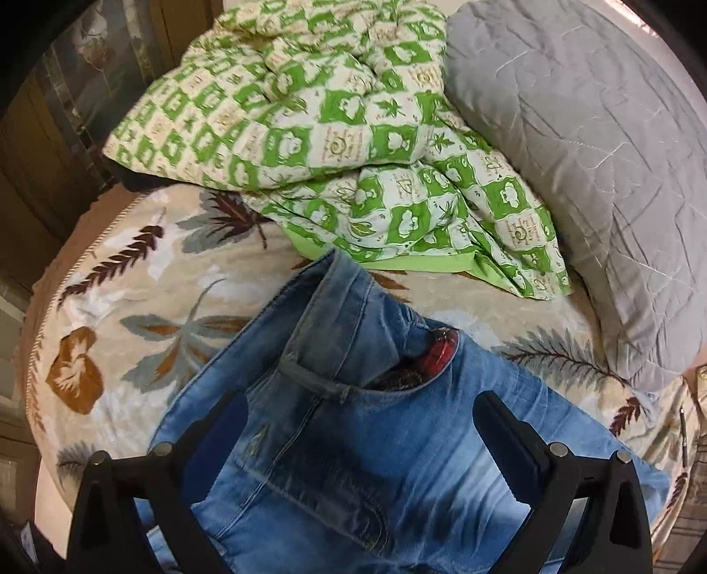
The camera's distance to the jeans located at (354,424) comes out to 7 inches.
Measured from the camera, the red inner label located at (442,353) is 8 inches away.
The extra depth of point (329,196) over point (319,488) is 4 inches.
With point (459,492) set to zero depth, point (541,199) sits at 2 inches.
